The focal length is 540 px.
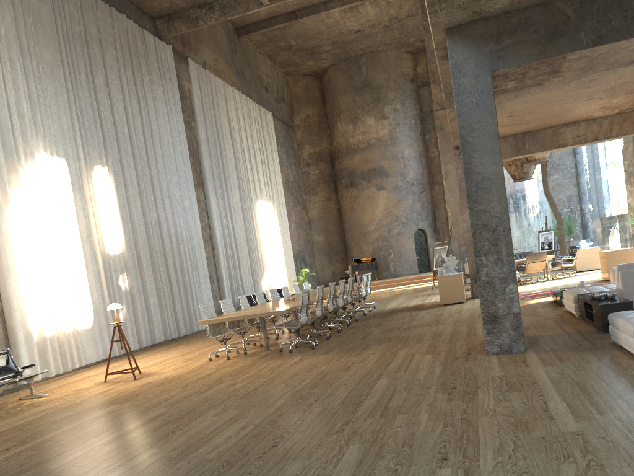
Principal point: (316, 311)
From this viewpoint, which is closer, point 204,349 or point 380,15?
point 204,349

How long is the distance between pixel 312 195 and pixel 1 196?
2036cm

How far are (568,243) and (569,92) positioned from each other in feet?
33.4

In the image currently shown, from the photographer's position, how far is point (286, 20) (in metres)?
21.6

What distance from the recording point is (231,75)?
21.3 metres

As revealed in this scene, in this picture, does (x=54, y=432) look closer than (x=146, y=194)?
Yes

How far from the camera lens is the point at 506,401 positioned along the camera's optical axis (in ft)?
15.0

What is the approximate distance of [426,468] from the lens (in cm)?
341

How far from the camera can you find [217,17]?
1563 centimetres

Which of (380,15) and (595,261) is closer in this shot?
(595,261)

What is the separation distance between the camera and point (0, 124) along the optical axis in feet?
33.0

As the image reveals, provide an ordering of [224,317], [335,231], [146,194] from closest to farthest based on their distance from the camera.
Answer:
[224,317] < [146,194] < [335,231]

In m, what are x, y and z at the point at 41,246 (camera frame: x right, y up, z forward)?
(-5.38, 1.26, 10.64)

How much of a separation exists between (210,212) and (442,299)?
853 cm

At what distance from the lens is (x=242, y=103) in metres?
21.5

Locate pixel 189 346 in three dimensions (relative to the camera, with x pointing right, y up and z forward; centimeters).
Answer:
(-300, -81, 1285)

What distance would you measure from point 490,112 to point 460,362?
9.54ft

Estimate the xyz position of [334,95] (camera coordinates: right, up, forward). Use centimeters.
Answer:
(92, 1119, 2822)

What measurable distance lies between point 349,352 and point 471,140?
357 centimetres

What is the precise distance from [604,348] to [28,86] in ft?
36.8

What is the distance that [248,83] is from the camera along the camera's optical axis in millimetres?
22912

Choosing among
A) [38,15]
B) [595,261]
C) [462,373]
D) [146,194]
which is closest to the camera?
[462,373]

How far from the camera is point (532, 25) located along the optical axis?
238 inches
